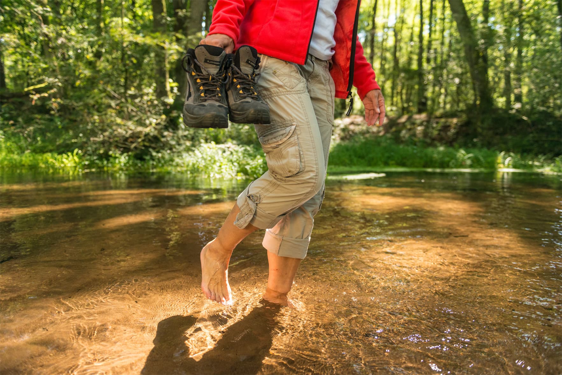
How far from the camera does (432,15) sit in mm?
23656

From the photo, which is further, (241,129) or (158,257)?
(241,129)

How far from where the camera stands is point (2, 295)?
1.94 m

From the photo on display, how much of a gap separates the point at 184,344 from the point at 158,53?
35.8 feet

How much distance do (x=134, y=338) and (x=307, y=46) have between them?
1.40m

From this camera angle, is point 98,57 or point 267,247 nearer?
point 267,247

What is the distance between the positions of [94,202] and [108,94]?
23.6 ft

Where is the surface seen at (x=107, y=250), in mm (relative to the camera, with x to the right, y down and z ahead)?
(-1159, 422, 2812)

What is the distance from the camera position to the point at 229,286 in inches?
79.6

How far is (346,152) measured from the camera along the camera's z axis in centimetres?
1395

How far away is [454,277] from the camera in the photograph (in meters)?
2.34

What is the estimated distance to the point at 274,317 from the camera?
1825 millimetres

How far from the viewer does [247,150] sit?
1123 centimetres

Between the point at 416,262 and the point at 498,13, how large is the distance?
1710 cm

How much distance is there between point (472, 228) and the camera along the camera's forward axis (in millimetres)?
3643

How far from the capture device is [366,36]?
80.7ft

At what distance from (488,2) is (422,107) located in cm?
498

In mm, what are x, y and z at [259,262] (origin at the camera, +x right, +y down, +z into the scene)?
(-134, 473, 2658)

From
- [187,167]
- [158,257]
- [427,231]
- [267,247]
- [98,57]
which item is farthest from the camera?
[98,57]

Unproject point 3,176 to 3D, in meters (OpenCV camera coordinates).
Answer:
(-5.50, -0.23, 8.34)

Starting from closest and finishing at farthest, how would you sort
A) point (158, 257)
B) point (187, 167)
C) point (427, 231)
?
point (158, 257) → point (427, 231) → point (187, 167)

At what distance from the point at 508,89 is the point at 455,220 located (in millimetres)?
15593

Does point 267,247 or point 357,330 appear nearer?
point 357,330
